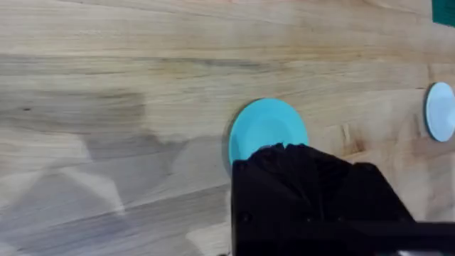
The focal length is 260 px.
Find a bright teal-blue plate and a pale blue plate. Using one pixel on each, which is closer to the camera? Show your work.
Bright teal-blue plate: pixel (264, 127), depth ~ 30.3 cm
Pale blue plate: pixel (440, 112), depth ~ 49.8 cm
Comparison: 30.3 < 49.8
Answer: bright teal-blue plate
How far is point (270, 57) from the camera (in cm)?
31.5
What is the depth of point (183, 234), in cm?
25.9
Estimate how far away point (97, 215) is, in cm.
22.2
